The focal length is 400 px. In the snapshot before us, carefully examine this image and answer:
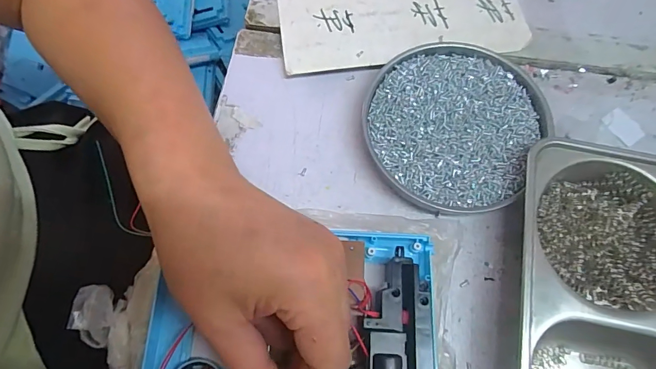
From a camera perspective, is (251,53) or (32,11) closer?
(32,11)

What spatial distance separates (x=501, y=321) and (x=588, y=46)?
0.24 meters

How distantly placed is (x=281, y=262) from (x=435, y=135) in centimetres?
18.6

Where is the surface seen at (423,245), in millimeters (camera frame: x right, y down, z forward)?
(60, 38, 249)

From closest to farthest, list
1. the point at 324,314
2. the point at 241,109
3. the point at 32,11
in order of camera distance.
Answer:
the point at 324,314 < the point at 32,11 < the point at 241,109

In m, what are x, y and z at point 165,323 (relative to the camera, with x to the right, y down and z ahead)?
(-0.095, 0.082, 0.234)

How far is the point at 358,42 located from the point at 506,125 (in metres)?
0.14

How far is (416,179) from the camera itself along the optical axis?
29.0 centimetres

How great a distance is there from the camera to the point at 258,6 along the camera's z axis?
1.158 feet

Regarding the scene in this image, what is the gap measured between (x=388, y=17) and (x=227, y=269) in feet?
0.90

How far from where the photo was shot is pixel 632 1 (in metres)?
0.35

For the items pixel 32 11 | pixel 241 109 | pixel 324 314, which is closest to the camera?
pixel 324 314

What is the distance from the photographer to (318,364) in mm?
171

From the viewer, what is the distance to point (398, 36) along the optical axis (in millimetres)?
341

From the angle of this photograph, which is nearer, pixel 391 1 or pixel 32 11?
pixel 32 11

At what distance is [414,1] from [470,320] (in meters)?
0.27

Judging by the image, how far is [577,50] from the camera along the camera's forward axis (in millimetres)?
340

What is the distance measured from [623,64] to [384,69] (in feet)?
0.67

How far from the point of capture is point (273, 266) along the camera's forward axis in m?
0.17

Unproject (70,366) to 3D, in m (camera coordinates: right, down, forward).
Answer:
(-0.197, 0.140, 0.306)

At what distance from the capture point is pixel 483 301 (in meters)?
0.28

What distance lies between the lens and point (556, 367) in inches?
10.10

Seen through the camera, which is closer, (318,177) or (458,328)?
(458,328)
